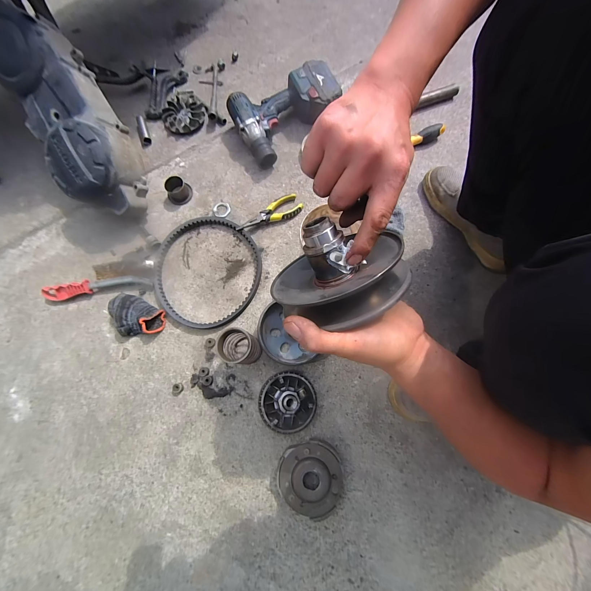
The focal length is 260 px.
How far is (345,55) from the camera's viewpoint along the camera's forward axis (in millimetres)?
699

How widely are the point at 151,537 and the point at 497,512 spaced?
577 millimetres

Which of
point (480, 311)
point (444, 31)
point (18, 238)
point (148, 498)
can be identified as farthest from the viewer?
point (18, 238)

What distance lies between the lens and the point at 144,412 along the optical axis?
0.487m

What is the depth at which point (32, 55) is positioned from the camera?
0.459 metres

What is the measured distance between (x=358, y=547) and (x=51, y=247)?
33.34 inches

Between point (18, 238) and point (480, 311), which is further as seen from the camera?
point (18, 238)

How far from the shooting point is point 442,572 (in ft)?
1.313

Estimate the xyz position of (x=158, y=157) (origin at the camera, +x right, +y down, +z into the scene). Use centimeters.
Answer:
(-33.8, -34.1, 63.2)

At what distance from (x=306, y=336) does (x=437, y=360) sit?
0.136 m

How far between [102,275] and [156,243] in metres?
0.122

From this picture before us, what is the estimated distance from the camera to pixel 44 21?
0.484 meters

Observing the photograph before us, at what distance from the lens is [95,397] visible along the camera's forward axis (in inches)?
19.50

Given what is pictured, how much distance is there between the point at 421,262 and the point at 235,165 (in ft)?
1.612

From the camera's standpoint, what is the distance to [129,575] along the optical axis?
1.365 feet

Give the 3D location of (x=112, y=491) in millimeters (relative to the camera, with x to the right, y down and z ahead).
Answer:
(-323, 346, 451)

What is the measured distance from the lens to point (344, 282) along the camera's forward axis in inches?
9.71

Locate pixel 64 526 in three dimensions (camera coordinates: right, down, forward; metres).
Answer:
(-0.396, 0.395, 0.440)

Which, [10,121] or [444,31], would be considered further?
[10,121]

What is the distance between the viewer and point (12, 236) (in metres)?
0.581

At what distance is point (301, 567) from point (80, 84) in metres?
0.935

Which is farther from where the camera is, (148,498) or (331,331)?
(148,498)

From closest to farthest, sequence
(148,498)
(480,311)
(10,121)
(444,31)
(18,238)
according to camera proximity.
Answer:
(444,31) < (148,498) < (480,311) < (18,238) < (10,121)
